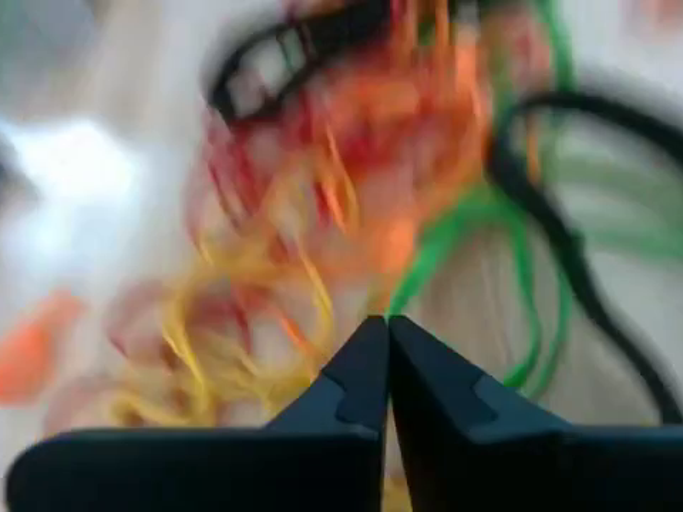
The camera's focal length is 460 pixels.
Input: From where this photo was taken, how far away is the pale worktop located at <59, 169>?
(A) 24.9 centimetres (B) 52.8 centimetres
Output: A
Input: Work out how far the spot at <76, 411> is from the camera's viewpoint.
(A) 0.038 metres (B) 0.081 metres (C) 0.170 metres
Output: C
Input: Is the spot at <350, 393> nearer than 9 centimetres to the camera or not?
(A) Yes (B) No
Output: A
